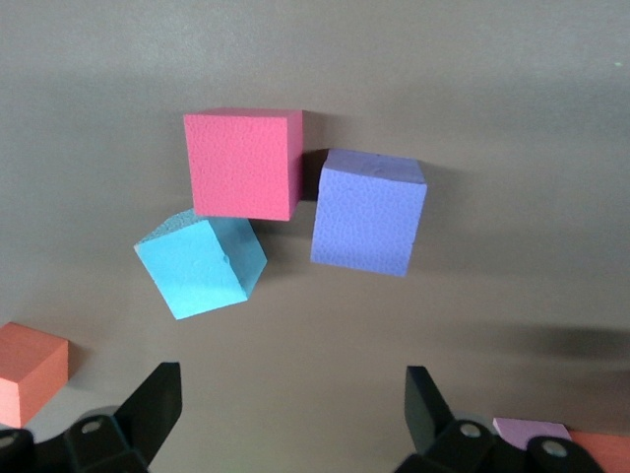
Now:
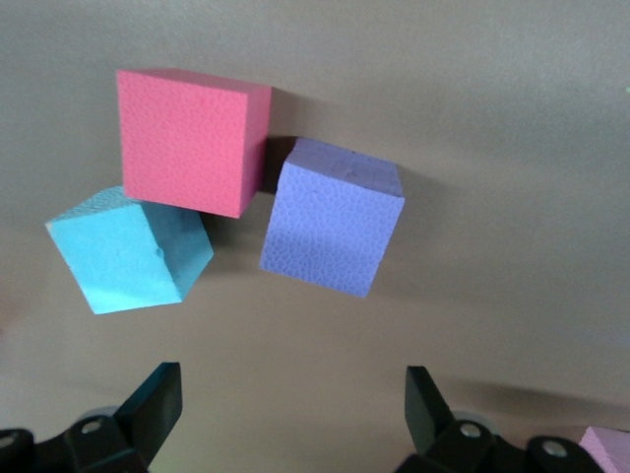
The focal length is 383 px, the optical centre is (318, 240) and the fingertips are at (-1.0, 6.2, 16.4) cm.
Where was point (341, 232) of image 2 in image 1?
[376, 220]
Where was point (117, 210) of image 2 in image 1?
[189, 227]
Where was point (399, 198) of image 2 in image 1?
[421, 185]
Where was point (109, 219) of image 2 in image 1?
[184, 235]
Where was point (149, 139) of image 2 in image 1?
[211, 165]
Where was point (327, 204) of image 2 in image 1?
[361, 198]
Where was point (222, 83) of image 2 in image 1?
[263, 112]
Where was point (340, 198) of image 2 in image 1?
[371, 192]
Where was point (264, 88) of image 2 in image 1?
[296, 112]
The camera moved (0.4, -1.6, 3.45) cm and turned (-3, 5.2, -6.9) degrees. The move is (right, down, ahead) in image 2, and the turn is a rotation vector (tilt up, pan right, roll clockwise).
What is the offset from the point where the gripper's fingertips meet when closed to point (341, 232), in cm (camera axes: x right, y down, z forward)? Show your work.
In image 1: (376, 220)
Lens distortion: small
With the camera's turn undone = (376, 220) rotated by (3, -5.2, 6.9) degrees = (344, 205)
Shift in y = 205 − 232 = -27 px
Pixels from centre = 205 − 240 = -35 px
Depth = (focal length × move down − pixels from centre × move ahead) / shift = (383 × (-1.6) − (-35) × 3.45) / (-27) = (-612.8 − (-120.75)) / (-27) = -492.05 / (-27) = 18.2 cm
Right of the camera = (x − centre x) × depth / focal length = (341 − 318) × 18.2 / 383 = 1.1 cm
Down from the camera = (y − centre y) × depth / focal length = (232 − 240) × 18.2 / 383 = -0.4 cm
From the fingertips = (right, down, depth) − fingertips = (1.1, -0.4, 18.2) − (-1.0, 6.2, 16.4) = (2.1, -6.6, 1.8) cm
If I closed now, would that point be between the fingertips? no
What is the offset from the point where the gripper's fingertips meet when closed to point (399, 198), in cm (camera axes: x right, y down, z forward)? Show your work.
In image 1: (421, 185)
Lens distortion: small
With the camera's turn undone = (421, 185) rotated by (3, -5.2, 6.9) degrees = (392, 176)
Shift in y = 176 − 198 = -22 px
Pixels from centre = 176 − 240 = -64 px
Depth = (focal length × move down − pixels from centre × move ahead) / shift = (383 × (-1.6) − (-64) × 3.45) / (-22) = (-612.8 − (-220.8)) / (-22) = -392 / (-22) = 17.8 cm
Right of the camera = (x − centre x) × depth / focal length = (399 − 318) × 17.8 / 383 = 3.8 cm
Down from the camera = (y − centre y) × depth / focal length = (198 − 240) × 17.8 / 383 = -2.0 cm
From the fingertips = (right, down, depth) − fingertips = (3.8, -2.0, 17.8) − (-1.0, 6.2, 16.4) = (4.8, -8.2, 1.4) cm
If I closed now, would that point be between the fingertips? no
